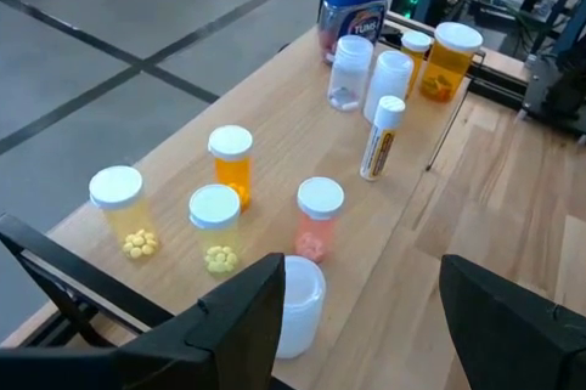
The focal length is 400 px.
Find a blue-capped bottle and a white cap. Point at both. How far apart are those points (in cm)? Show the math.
Blue-capped bottle: pixel (354, 1), depth ≈ 37.5 cm
White cap: pixel (117, 181), depth ≈ 21.0 cm
Difference across the image ≈ 22.7 cm
Depth difference = 37.5 − 21.0 = 16.5 cm
Straight-line distance = √(difference across the image² + depth difference²) = √(22.7² + 16.5²) = 28.1 cm
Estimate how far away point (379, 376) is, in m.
0.368
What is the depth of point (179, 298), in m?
0.237
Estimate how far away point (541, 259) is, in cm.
48.6
